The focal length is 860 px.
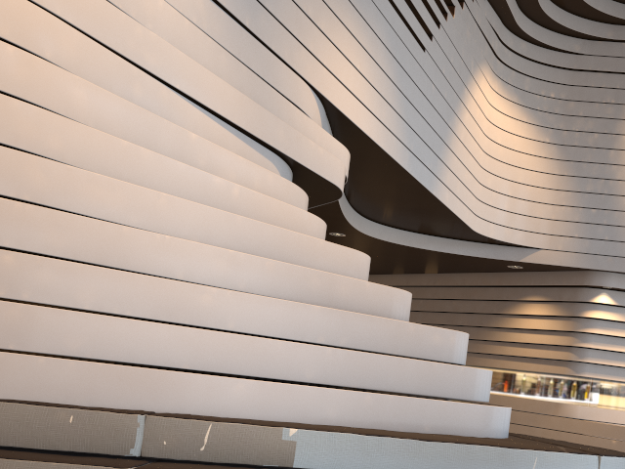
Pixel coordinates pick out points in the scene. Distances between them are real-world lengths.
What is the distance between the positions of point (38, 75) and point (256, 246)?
1214mm

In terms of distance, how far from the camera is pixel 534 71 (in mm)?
10449

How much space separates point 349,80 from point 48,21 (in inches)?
117

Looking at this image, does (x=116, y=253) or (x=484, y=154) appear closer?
(x=116, y=253)

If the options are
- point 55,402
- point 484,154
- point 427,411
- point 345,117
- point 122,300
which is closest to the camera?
point 55,402

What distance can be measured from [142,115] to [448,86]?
5.05 meters

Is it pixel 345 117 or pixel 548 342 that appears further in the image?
pixel 548 342

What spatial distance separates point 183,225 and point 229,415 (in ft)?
2.77

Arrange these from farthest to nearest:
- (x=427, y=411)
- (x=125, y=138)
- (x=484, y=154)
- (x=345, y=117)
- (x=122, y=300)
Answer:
(x=484, y=154)
(x=345, y=117)
(x=427, y=411)
(x=125, y=138)
(x=122, y=300)

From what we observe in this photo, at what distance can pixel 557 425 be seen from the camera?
35.3 ft

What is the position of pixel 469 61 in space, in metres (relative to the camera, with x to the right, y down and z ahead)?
(1.58, -1.72, 8.95)

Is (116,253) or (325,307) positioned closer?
(116,253)

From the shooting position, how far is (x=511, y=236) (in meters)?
10.1

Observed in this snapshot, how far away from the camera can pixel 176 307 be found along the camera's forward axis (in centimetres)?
348

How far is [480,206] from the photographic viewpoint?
9797 millimetres

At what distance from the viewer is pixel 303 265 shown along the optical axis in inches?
167

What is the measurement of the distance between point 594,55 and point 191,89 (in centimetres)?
757

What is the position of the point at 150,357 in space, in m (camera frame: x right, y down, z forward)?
(-0.63, 0.48, 3.37)

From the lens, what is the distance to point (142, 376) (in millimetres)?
3267

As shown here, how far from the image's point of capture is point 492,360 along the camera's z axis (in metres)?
11.6

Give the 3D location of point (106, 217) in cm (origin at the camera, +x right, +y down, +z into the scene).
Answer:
(-80, -6, 343)

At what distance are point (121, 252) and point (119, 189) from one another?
0.85 ft

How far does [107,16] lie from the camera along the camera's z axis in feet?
12.0
